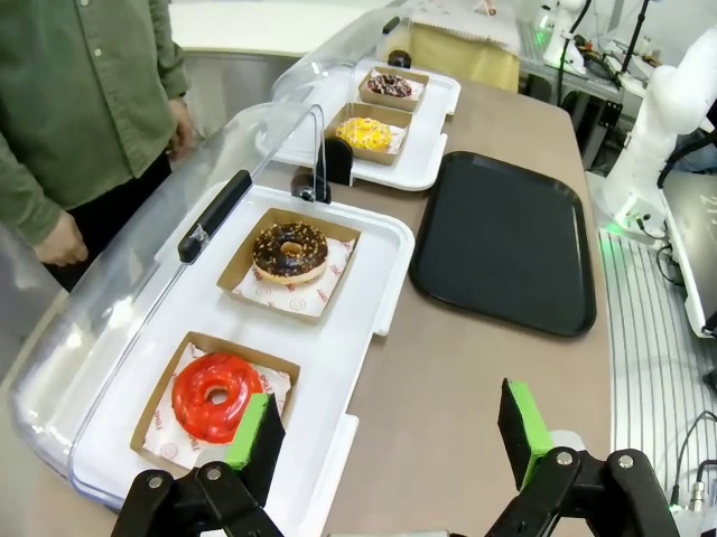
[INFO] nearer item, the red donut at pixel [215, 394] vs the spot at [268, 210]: The red donut at pixel [215, 394].
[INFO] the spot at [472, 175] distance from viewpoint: 67.0 centimeters.
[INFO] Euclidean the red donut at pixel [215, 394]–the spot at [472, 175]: 53.6 centimeters.
